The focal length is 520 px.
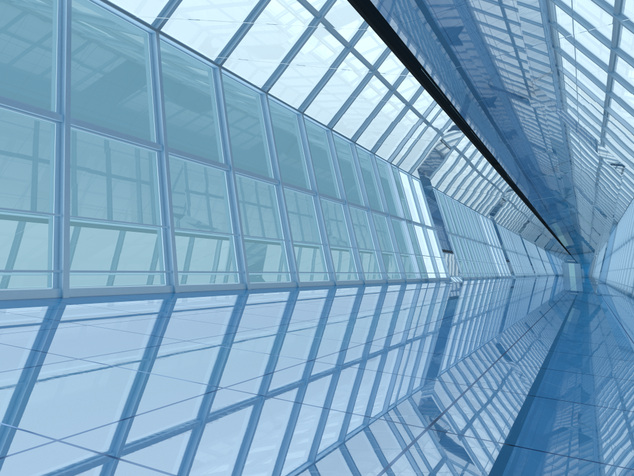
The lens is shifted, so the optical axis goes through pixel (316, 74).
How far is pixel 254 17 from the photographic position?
25.5ft

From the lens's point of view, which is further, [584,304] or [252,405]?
[584,304]

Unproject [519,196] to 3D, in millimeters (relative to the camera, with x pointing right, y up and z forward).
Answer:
(8777, -5262, 22690)

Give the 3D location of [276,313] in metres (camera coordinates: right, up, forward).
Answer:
(-0.46, -2.69, 5.91)

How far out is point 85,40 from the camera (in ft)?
179

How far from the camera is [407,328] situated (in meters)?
5.37

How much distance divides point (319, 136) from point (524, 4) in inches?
1335

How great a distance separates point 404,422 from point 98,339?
2.42 m

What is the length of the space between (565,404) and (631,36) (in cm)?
696

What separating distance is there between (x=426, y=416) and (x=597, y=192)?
2480cm

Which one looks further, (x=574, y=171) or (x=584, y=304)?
(x=574, y=171)

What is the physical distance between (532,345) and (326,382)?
2.76 m

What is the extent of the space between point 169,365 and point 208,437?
1231 millimetres

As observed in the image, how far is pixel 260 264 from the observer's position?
3639 cm

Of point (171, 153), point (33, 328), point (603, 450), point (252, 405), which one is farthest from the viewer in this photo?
point (171, 153)

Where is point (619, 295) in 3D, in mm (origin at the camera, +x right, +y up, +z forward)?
(10000, -7294, 17331)

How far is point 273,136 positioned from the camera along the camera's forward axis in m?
12.7

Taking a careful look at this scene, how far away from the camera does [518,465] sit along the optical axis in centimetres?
180

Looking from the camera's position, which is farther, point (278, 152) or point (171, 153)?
point (278, 152)

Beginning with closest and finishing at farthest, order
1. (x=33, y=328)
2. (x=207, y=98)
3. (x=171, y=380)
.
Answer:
(x=171, y=380) → (x=33, y=328) → (x=207, y=98)

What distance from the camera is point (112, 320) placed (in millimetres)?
4584

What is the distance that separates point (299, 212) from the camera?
3597cm

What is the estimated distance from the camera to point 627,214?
1795 centimetres
